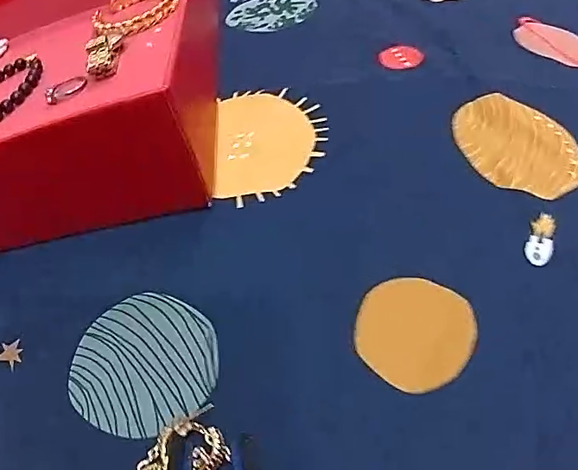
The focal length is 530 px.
Input: Do you think the point at [507, 220] or the point at [249, 73] is closer to the camera?
Output: the point at [507, 220]
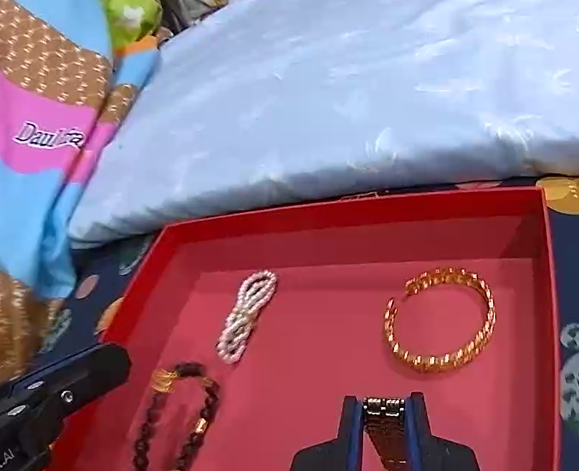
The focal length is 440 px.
Input: Do you think the point at [385, 212] or the point at [501, 44] is closer to the camera?
Output: the point at [385, 212]
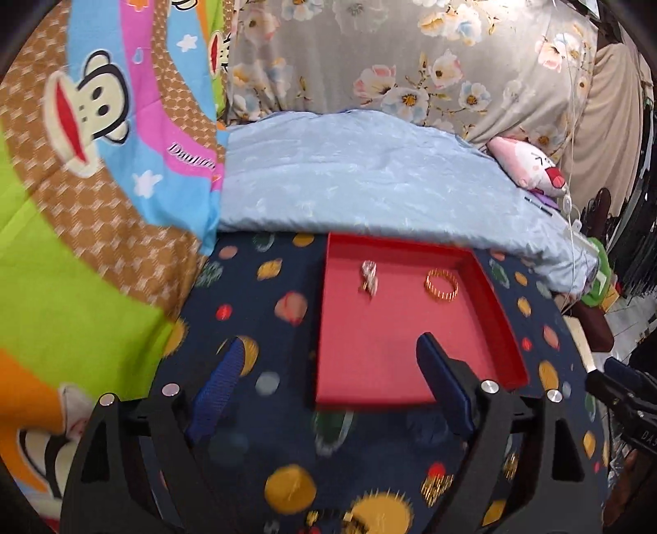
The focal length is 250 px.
Input: Do you think the point at [428, 413] or the point at [360, 167] is closer to the camera?
Output: the point at [428, 413]
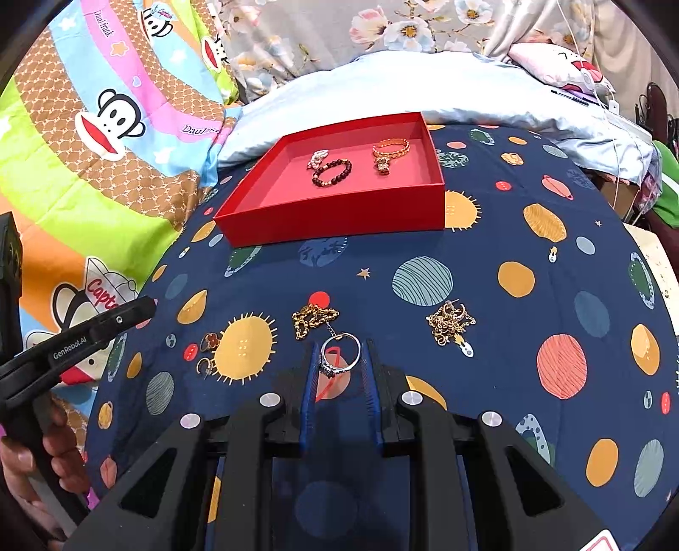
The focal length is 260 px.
Input: Do you think the point at [264, 108] or the point at [288, 131] is closer to the camera?
Output: the point at [288, 131]
